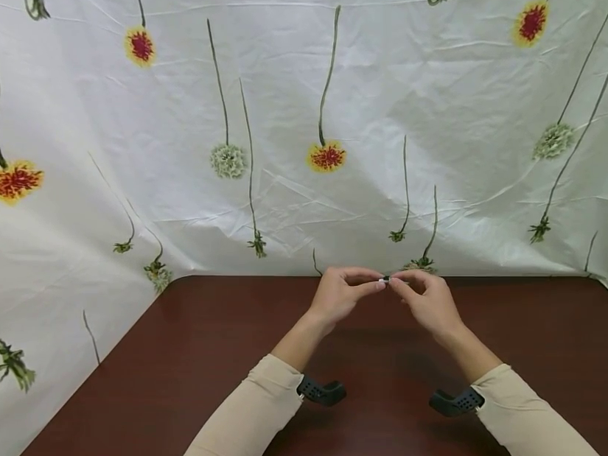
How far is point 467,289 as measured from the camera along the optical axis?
2.795 ft

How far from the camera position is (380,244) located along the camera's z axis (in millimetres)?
738

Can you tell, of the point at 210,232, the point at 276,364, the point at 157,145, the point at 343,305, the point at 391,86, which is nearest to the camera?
the point at 276,364

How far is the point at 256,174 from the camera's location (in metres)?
0.715

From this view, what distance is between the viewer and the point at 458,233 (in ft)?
2.294

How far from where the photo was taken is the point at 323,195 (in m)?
0.694

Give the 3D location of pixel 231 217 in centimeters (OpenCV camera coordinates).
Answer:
(-15.3, -2.3, 78.5)

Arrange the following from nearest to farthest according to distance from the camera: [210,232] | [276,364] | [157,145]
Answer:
[276,364] → [157,145] → [210,232]

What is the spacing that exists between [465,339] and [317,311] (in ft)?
0.670

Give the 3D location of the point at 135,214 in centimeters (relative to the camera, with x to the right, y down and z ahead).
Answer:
(-32.8, -2.8, 73.9)

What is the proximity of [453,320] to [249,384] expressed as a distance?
0.927 ft

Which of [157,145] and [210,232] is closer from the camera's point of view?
[157,145]

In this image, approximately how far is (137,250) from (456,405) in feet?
2.164

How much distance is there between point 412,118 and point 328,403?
0.514 m

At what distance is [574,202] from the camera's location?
26.61 inches

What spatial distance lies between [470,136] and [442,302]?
336 mm

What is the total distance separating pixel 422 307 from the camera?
0.488 metres

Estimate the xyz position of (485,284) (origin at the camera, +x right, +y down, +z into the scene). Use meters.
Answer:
(0.460, 0.160, 0.857)

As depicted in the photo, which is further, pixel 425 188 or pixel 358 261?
pixel 358 261

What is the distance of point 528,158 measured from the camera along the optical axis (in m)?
0.642

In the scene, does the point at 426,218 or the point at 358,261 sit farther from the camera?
the point at 358,261

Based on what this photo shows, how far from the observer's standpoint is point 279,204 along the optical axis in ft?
2.438

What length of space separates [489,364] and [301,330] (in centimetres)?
24.8
